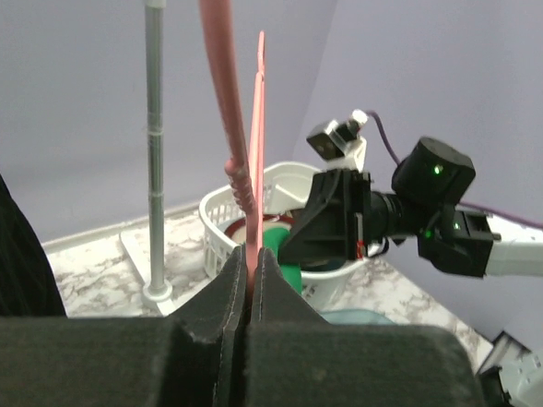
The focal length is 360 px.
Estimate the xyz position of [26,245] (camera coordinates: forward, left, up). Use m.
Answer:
(0.458, 0.315, -0.053)

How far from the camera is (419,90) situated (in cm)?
84.4

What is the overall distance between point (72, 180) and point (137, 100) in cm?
21.1

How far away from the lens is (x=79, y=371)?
3.0cm

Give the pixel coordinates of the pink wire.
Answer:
(236, 161)

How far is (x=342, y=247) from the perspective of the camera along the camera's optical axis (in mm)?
379

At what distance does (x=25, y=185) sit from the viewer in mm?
673

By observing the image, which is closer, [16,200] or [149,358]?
[149,358]

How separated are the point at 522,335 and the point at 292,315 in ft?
3.171

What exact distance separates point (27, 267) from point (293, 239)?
0.339 m

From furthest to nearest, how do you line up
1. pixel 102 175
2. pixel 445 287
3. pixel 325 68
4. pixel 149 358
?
1. pixel 325 68
2. pixel 445 287
3. pixel 102 175
4. pixel 149 358

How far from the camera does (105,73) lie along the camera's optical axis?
65.7 cm

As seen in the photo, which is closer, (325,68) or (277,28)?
(277,28)

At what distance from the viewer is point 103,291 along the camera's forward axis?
0.690 metres

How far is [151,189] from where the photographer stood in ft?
1.796

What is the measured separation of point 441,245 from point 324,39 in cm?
74.1

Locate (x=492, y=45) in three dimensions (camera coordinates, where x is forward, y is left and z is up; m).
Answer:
(0.713, -0.438, 0.312)

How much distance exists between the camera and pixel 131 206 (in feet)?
2.834
